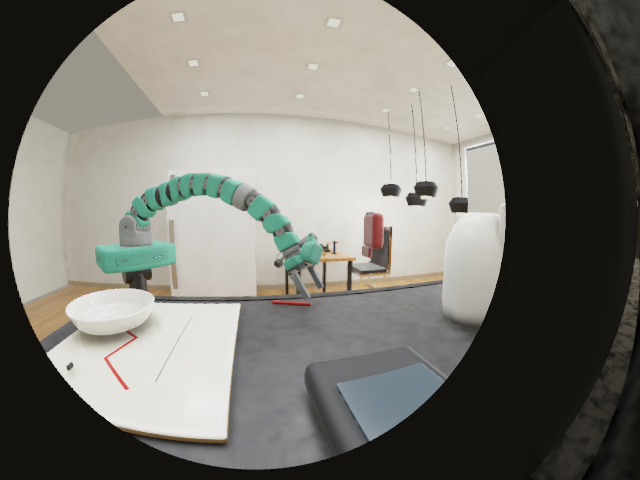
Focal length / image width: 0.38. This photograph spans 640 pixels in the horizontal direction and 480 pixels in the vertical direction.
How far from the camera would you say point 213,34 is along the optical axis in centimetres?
157.1

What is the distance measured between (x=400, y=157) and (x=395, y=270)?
2229 mm

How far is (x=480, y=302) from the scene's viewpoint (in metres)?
0.50

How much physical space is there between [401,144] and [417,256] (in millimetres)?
2291

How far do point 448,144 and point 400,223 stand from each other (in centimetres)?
232.5

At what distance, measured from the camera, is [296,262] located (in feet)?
2.36

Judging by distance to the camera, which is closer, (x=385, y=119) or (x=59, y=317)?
(x=59, y=317)

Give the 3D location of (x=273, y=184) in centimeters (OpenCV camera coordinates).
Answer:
(-76.0, -90.7, 383.9)

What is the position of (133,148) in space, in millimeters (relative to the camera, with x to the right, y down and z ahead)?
(-3233, -1586, 3117)

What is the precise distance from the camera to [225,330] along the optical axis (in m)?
0.52

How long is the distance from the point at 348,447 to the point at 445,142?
582.1cm

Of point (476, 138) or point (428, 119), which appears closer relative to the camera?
point (428, 119)

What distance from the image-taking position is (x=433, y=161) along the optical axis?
4.62m

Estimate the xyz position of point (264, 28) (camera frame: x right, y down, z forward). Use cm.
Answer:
(-51.7, -197.0, 160.8)

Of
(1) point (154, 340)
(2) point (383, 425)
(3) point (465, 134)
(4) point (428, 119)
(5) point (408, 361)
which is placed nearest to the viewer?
(2) point (383, 425)

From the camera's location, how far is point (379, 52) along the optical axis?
1981 millimetres

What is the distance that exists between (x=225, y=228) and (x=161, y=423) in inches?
117.93

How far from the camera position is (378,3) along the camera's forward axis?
1.26 meters

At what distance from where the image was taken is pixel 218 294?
303.7cm

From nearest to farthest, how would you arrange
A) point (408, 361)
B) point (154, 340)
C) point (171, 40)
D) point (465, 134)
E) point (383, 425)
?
point (383, 425)
point (408, 361)
point (154, 340)
point (171, 40)
point (465, 134)

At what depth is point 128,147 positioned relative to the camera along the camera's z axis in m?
3.08

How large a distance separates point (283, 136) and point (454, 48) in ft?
13.82

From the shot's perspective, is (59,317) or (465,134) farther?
(465,134)
